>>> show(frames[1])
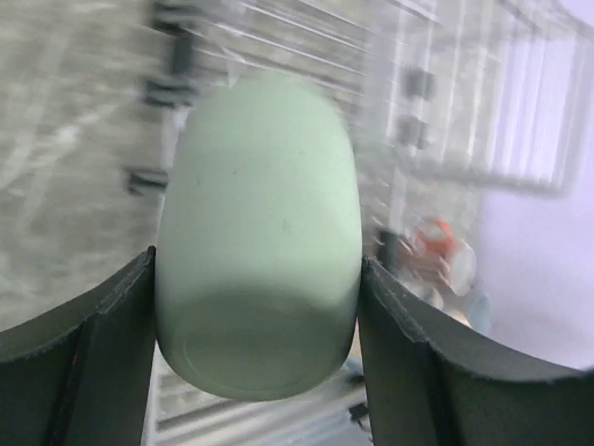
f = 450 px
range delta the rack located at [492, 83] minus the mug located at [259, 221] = 68.1 cm
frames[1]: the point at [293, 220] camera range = 11.8 cm
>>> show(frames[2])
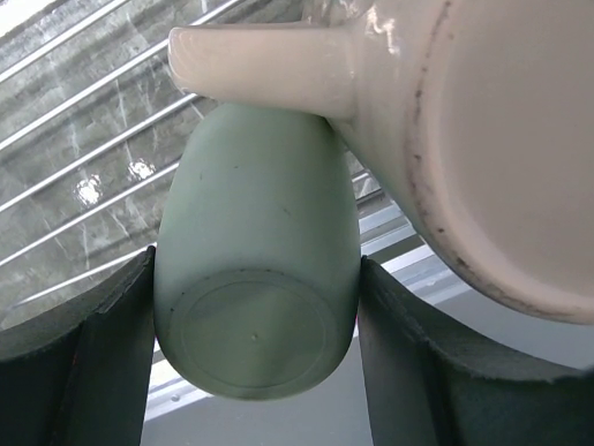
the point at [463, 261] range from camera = 7.3 cm
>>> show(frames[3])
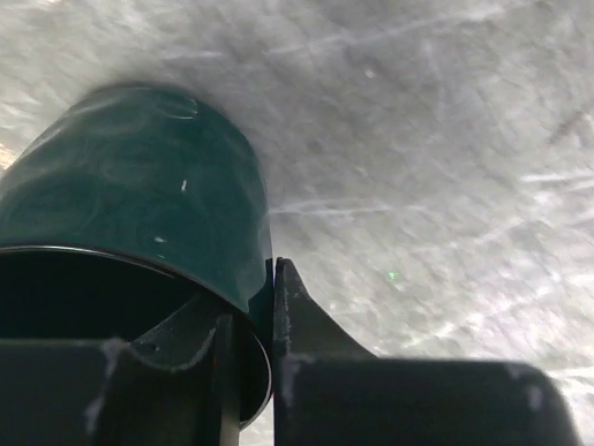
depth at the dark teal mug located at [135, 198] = 10.1 cm
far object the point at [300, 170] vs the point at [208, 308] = the point at [300, 170]
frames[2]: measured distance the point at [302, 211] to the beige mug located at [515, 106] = 6.5 cm
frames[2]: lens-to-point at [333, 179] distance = 13.3 cm
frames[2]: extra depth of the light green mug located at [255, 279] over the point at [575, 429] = 6.4 cm
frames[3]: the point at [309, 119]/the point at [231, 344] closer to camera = the point at [231, 344]
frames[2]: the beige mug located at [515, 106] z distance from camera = 6.2 cm
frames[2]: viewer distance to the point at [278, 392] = 12.7 cm
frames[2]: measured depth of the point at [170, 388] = 34.1 cm
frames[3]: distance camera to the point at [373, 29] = 13.8 cm
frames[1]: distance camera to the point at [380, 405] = 11.3 cm
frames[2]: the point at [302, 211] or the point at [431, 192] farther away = the point at [302, 211]
